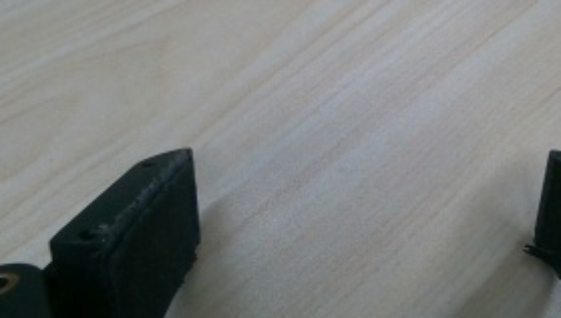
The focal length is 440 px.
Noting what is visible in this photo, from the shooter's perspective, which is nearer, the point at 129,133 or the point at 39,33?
the point at 129,133

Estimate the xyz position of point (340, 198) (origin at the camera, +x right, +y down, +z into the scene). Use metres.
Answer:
(0.015, 0.010, 0.109)

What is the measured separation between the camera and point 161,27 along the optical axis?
0.141 m

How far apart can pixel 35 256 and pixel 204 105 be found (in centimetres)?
5.5

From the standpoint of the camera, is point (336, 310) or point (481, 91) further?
point (481, 91)

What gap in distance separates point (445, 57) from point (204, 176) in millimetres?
78

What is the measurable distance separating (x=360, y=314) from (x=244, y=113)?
0.201 ft

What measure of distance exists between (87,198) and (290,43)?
7.1 centimetres

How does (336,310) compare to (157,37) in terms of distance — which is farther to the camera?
(157,37)

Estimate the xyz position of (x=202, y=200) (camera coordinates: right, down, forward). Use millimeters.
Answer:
(-19, 10, 114)

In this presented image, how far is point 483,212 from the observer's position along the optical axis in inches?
4.07

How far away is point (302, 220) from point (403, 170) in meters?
0.029

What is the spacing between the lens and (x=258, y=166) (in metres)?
0.116

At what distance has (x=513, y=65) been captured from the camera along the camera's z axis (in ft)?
0.398

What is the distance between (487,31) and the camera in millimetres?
128

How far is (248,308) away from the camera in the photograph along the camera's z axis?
10.0 cm

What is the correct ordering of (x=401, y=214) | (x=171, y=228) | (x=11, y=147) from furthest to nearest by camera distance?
1. (x=11, y=147)
2. (x=401, y=214)
3. (x=171, y=228)

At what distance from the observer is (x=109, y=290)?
6.5 cm

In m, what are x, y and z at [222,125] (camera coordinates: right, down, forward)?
(-0.016, -0.009, 0.122)

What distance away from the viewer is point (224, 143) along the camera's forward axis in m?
0.120

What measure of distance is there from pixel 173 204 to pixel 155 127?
0.046 meters

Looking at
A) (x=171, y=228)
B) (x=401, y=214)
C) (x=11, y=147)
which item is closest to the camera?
(x=171, y=228)

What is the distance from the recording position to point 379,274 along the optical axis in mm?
100
